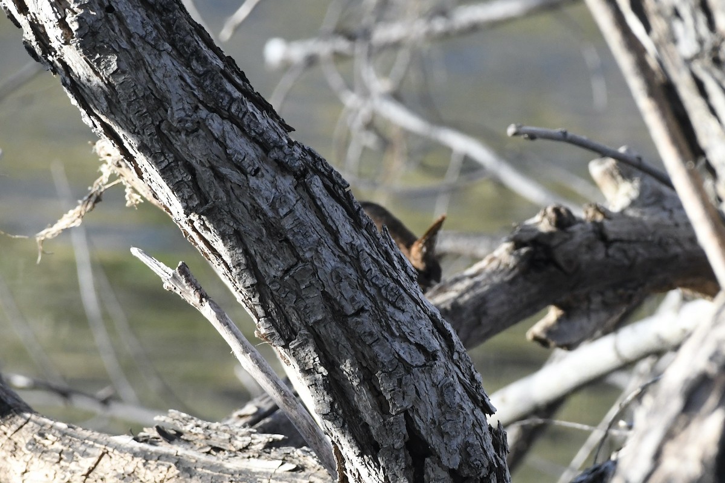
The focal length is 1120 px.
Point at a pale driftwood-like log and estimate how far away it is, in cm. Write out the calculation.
Pixel: (580, 265)
Endpoints: (443, 316), (687, 224)
Size in pixels = √((687 − 443)² + (316 − 224)²) = 261 px
Actual size ≈ 20.0 cm
Distance = focal length × actual size ÷ size in pixels = 1120 × 20.0 ÷ 261 = 85.8 cm
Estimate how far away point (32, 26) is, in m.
0.571
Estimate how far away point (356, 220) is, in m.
0.608
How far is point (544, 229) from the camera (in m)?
0.839
